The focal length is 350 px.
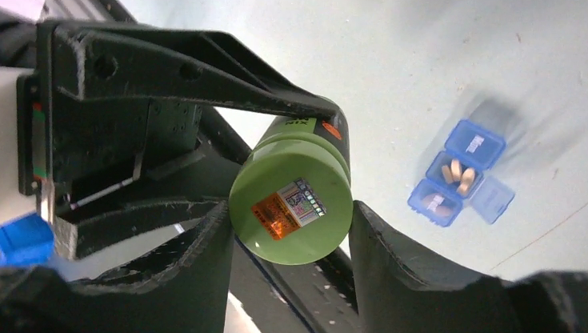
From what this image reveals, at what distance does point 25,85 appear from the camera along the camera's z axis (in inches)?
4.59

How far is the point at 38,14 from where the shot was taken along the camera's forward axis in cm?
58.6

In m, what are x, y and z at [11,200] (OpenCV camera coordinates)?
(-0.109, 0.013, 0.132)

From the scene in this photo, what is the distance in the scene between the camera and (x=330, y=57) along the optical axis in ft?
1.135

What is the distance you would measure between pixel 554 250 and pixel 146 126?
1.013 ft

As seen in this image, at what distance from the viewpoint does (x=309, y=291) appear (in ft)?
1.238

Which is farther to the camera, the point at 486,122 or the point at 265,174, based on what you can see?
the point at 486,122

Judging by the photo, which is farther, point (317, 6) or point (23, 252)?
point (23, 252)

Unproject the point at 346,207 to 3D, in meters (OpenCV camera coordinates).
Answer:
(0.020, 0.016, 0.132)

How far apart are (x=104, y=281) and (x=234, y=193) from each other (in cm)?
6.9

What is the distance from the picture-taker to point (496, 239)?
0.289m

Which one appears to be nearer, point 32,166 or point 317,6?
point 32,166

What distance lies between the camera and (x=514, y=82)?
0.273 metres

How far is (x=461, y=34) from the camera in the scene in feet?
0.948

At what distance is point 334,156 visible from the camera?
14.4 centimetres

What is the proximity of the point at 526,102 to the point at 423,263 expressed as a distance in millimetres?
256

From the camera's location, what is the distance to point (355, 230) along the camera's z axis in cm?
13.4

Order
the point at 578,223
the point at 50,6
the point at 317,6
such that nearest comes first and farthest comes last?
the point at 578,223, the point at 317,6, the point at 50,6

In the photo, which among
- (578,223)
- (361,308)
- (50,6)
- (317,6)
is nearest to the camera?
(361,308)

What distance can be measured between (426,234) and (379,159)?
0.082 m

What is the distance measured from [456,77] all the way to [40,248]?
69.3 centimetres

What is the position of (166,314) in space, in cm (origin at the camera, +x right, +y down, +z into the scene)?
(-2.6, 3.0, 6.9)

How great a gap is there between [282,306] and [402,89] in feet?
0.885
